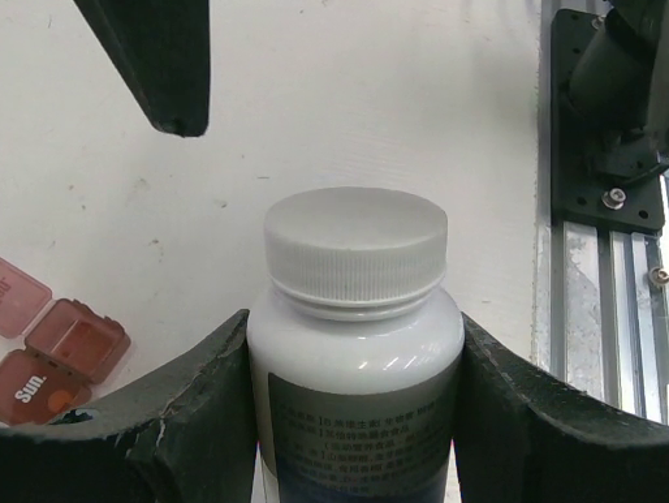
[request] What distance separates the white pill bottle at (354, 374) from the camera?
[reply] about 3.9 inches
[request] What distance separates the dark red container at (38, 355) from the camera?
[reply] about 9.1 inches
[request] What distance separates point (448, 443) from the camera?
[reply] about 4.7 inches
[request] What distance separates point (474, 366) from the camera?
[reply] about 4.2 inches
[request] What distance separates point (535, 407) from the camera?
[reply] about 3.1 inches
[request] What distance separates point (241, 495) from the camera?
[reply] about 4.5 inches
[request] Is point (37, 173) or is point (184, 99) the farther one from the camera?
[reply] point (37, 173)
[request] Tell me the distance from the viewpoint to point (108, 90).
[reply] about 13.3 inches
